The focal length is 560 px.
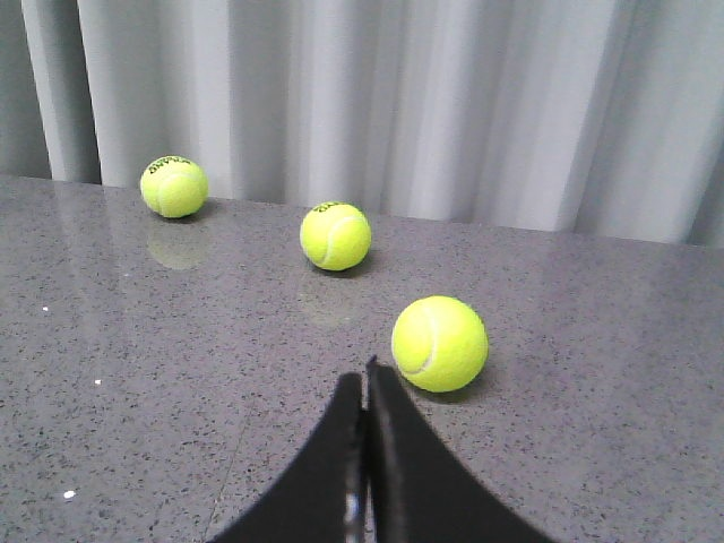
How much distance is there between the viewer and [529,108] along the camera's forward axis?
63.6 centimetres

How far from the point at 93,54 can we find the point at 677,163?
666 mm

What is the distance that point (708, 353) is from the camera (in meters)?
0.474

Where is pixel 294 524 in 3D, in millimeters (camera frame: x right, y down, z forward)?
(-7, 31, 65)

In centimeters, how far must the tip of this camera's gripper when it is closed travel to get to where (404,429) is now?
2.9

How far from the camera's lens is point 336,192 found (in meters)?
0.678

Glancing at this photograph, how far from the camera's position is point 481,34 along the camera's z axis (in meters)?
0.590

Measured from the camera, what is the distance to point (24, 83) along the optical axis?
2.207ft

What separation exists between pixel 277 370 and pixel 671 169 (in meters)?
0.514

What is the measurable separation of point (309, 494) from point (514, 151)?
25.23 inches

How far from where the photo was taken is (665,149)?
0.638m

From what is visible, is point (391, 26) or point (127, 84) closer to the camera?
point (391, 26)

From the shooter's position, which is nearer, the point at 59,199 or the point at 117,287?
the point at 117,287

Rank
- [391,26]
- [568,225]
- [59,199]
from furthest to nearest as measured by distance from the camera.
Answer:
1. [568,225]
2. [59,199]
3. [391,26]

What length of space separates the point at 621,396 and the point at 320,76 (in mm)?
436

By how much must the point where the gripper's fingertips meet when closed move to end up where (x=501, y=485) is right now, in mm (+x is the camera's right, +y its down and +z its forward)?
(82, 103, 216)

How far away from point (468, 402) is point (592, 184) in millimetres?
398

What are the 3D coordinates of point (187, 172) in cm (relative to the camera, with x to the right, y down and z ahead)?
(-18.2, -9.1, 59.4)

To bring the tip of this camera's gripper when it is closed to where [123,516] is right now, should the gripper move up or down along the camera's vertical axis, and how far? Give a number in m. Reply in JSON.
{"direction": "down", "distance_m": 0.103}

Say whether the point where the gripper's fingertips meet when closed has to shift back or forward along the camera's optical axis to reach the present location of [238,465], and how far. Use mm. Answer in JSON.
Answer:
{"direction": "forward", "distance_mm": 212}

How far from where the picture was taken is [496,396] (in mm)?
402

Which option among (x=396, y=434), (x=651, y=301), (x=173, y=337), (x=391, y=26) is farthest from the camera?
(x=391, y=26)

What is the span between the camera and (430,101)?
2.063 feet

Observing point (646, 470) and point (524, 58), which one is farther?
point (524, 58)

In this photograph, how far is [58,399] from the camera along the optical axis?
0.364m

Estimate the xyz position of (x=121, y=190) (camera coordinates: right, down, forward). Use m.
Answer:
(-0.289, -0.083, 0.683)

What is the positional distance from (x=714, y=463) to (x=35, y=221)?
2.086ft
